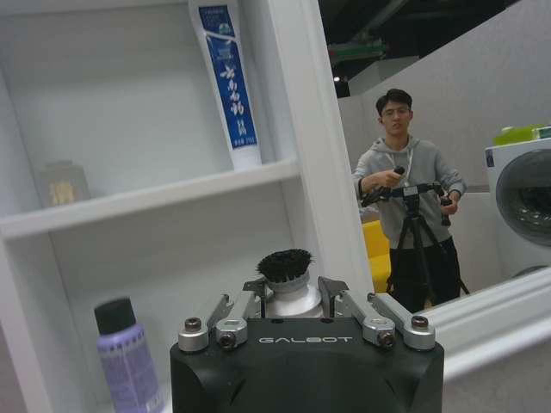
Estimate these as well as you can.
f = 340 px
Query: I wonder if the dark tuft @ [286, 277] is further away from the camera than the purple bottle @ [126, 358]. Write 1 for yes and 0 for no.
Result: 0
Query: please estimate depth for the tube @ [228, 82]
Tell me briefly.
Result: The camera sees the tube @ [228, 82] at a depth of 36 cm.
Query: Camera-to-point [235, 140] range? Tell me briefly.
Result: In this image, the depth of point [235, 140] is roughly 37 cm.
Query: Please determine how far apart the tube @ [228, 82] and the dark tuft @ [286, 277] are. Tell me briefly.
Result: The tube @ [228, 82] and the dark tuft @ [286, 277] sit about 24 cm from each other.
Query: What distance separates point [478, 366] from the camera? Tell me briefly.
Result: From the viewpoint of this photo, point [478, 366] is 37 cm away.
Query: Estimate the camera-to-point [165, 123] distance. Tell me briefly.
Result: Point [165, 123] is at a depth of 38 cm.
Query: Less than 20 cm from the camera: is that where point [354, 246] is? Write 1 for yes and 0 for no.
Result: 0
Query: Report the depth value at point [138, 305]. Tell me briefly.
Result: From the viewpoint of this photo, point [138, 305] is 39 cm away.
